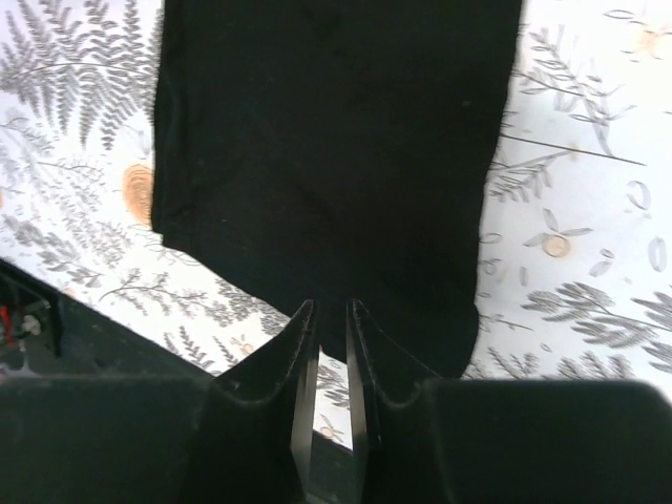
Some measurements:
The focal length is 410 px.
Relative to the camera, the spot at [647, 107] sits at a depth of 142 mm.
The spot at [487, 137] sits 165 mm from the camera.
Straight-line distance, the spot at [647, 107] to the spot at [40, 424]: 183 mm.
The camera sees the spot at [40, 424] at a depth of 32 mm.
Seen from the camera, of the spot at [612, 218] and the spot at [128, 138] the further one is the spot at [128, 138].
